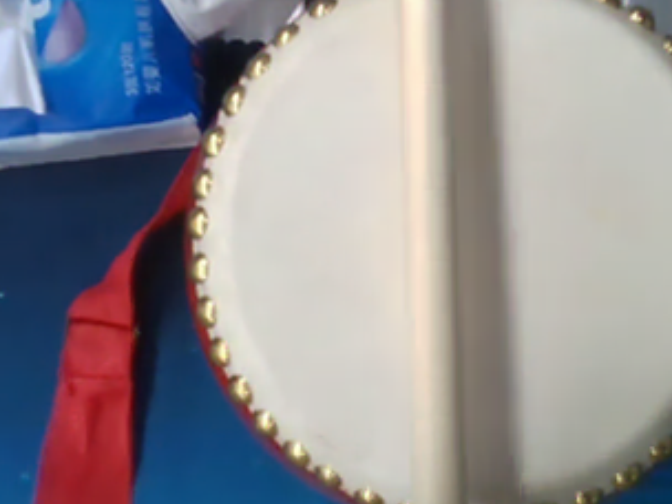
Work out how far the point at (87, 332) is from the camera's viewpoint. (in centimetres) Around 39.1 centimetres.
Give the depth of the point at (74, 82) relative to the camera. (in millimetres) Around 354 millimetres.
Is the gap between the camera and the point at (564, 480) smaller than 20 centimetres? Nope.
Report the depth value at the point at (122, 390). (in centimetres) Around 38.9 centimetres.
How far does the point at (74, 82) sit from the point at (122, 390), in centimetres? Around 11.5 centimetres.
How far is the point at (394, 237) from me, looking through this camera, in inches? Around 10.9 inches.
